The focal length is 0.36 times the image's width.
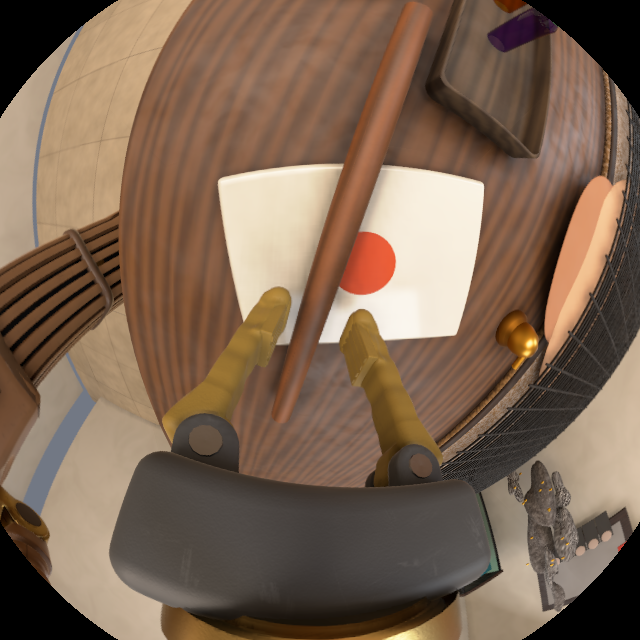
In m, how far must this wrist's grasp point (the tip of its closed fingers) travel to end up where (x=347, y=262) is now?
0.039

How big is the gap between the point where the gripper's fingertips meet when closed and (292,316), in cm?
3.4

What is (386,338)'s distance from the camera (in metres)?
0.175

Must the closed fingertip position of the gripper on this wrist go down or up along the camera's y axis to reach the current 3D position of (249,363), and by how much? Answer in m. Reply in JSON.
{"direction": "down", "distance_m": 0.018}

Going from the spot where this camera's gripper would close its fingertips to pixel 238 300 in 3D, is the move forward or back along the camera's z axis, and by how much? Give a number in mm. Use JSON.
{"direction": "forward", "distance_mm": 23}

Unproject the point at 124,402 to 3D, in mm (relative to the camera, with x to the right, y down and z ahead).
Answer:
(-1907, 805, 1543)

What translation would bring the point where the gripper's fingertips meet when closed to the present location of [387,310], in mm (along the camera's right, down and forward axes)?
(51, -7, 26)

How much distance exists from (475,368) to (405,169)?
0.702ft

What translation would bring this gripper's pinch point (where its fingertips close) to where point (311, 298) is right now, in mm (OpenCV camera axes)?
(-3, -13, 0)

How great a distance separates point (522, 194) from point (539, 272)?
8.3cm

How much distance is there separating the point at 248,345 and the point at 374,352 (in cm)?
5.8

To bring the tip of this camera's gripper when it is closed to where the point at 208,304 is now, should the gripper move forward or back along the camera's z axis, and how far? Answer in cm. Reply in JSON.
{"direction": "forward", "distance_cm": 3.2}

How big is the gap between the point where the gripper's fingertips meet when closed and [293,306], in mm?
31

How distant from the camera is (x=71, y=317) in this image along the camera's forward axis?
0.287m

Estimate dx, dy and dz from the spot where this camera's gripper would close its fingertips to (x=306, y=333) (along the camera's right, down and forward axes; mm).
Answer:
(-7, 9, 12)

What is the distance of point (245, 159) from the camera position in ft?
0.370

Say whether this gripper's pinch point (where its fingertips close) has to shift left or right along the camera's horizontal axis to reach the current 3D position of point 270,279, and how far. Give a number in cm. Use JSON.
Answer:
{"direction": "left", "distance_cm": 3.1}

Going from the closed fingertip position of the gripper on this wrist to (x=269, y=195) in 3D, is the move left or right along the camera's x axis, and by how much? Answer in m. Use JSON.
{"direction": "left", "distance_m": 0.028}

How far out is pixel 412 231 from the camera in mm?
131

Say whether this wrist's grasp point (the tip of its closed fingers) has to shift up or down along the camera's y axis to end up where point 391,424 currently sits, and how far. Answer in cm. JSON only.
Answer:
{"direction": "down", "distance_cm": 4.0}
